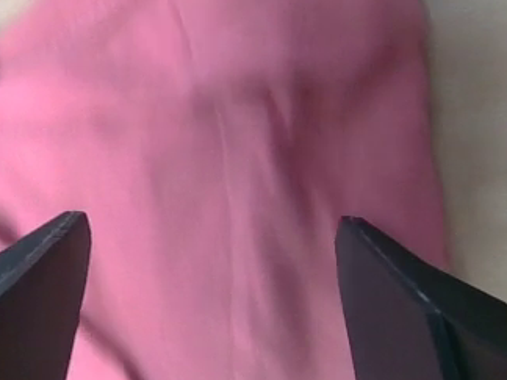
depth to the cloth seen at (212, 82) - 17.7 cm
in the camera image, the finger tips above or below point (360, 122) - below
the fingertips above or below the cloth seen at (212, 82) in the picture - below
